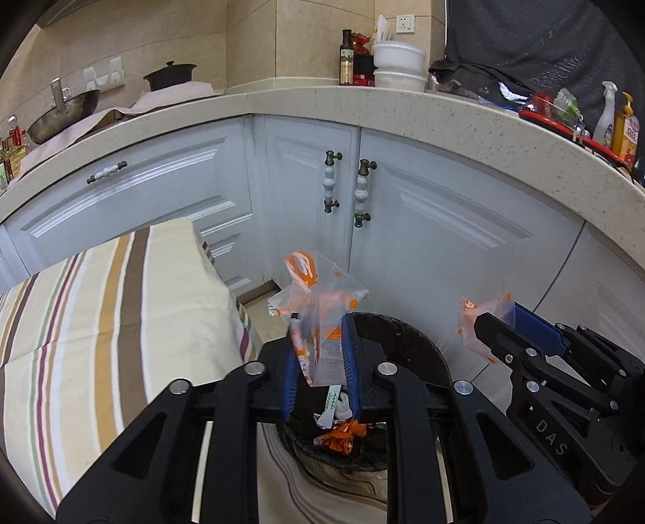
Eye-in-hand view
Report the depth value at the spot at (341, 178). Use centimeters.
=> It's 42.5 cm away.
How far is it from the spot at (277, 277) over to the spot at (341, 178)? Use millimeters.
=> Roughly 584 mm.
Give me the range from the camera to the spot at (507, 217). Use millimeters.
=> Its depth is about 227 mm.
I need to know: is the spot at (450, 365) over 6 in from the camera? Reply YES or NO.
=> YES
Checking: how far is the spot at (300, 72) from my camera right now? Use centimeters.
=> Depth: 64.9 cm.
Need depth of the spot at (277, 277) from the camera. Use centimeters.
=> 92.9 cm, roughly.
